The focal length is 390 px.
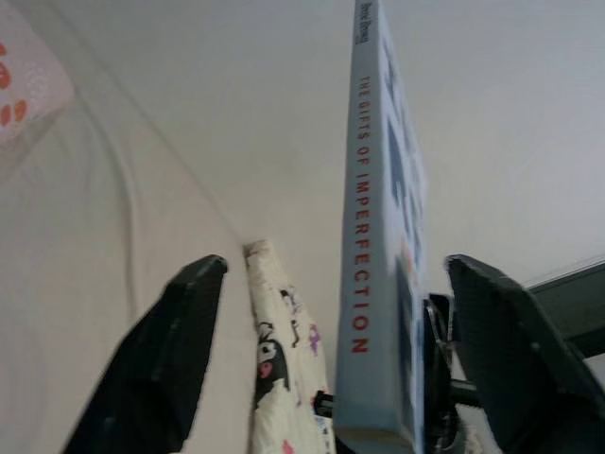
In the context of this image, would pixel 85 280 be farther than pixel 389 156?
Yes

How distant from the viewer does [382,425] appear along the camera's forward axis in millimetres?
81

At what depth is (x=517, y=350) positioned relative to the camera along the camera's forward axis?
7.4 cm

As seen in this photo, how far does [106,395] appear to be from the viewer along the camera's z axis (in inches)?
2.51

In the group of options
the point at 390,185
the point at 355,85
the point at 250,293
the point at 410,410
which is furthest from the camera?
the point at 250,293

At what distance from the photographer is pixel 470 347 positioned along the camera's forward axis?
0.092 m

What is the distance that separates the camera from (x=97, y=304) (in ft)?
1.815

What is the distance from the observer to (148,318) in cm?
7.9

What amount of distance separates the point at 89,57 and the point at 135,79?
0.101m

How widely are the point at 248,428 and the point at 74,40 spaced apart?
2.923ft

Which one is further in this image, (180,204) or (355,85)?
(180,204)

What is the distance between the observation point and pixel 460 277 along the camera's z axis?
100mm

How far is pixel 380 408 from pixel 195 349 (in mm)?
42

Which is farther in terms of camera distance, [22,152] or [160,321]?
[22,152]

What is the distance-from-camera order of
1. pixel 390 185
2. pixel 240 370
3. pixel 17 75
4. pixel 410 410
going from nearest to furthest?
1. pixel 410 410
2. pixel 390 185
3. pixel 17 75
4. pixel 240 370

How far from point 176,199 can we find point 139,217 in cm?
18.9

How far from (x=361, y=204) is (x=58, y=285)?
0.523m

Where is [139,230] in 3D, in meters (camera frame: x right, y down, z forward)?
(-0.321, 0.009, 0.740)

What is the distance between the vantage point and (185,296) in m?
0.082

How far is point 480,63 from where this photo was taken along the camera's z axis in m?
0.867

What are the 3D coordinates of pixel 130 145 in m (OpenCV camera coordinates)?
(-0.393, -0.180, 0.861)

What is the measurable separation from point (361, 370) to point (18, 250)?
544 mm

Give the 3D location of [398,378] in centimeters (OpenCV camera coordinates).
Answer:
(2.2, 3.6, 9.2)
